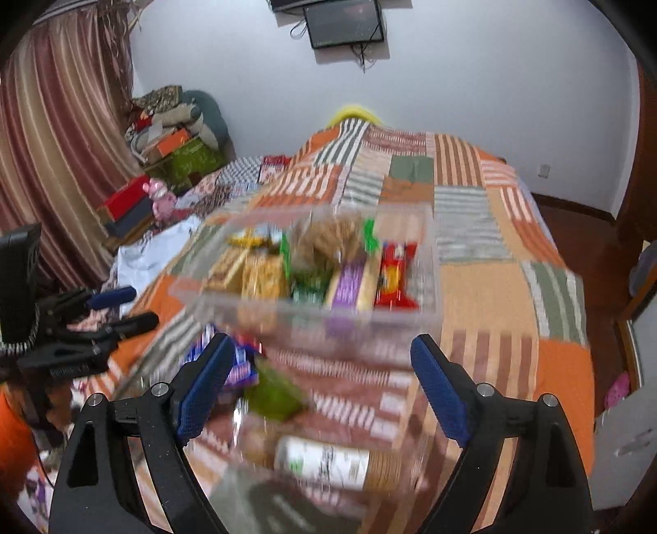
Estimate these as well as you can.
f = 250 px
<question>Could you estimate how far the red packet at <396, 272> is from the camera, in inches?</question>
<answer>It's roughly 9.4 in from the lens.</answer>
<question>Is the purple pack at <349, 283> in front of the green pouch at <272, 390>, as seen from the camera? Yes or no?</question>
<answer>no</answer>
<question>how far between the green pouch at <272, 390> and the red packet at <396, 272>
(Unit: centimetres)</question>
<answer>About 15.5 cm.</answer>
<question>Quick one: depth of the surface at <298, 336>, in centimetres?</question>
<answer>21.4 cm or so.</answer>
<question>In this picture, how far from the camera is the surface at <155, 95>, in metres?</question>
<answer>1.247 m from the camera.</answer>
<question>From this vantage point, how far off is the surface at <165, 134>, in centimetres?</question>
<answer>Looks like 124.6 cm.</answer>
